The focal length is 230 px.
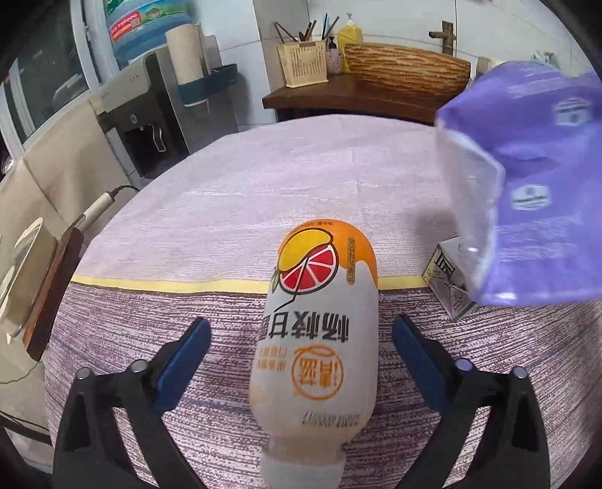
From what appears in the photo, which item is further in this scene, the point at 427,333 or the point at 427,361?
the point at 427,333

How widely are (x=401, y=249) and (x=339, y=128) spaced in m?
0.24

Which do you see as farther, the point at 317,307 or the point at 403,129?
the point at 403,129

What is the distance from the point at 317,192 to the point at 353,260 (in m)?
0.14

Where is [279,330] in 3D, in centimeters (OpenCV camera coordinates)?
(-0.9, 3.1, 8.8)

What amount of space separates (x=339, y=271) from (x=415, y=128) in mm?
348

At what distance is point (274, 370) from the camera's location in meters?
0.08

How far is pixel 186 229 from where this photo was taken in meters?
0.22

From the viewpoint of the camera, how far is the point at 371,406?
0.244 ft

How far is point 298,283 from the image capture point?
0.322ft

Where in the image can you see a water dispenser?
[151, 113]

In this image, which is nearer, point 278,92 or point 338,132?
point 338,132

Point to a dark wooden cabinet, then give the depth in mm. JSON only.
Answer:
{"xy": [339, 98], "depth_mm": 481}

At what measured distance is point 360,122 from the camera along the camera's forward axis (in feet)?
1.08

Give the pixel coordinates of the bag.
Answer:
(534, 188)

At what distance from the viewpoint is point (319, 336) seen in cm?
8.3

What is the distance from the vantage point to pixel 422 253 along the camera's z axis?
0.565ft

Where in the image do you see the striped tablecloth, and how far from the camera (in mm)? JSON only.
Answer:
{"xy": [226, 188], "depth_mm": 250}

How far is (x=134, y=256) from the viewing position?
205mm

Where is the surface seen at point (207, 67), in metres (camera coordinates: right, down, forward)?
(-0.235, -0.457, 0.400)

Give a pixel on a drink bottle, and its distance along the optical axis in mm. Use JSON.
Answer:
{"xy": [320, 327], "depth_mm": 85}

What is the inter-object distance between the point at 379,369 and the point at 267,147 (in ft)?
0.98

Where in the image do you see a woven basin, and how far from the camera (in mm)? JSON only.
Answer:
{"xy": [406, 68], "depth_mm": 370}
